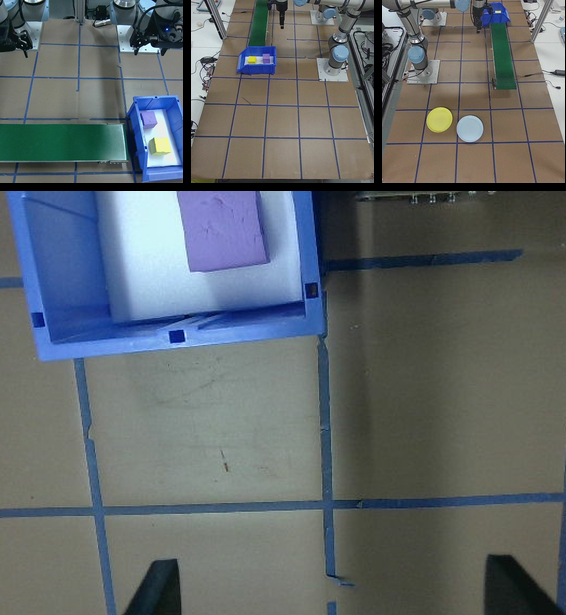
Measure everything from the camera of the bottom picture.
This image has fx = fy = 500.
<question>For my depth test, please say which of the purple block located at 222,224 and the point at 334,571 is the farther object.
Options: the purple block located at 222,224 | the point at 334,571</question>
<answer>the point at 334,571</answer>
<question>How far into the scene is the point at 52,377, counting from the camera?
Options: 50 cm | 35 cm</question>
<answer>50 cm</answer>
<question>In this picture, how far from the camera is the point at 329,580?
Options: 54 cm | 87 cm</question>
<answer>54 cm</answer>
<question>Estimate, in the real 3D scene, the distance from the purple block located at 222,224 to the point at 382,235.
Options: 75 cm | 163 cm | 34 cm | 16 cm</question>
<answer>16 cm</answer>
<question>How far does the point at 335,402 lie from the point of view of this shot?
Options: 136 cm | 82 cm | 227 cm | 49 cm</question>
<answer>49 cm</answer>
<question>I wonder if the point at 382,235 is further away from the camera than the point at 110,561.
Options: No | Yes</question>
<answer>No</answer>
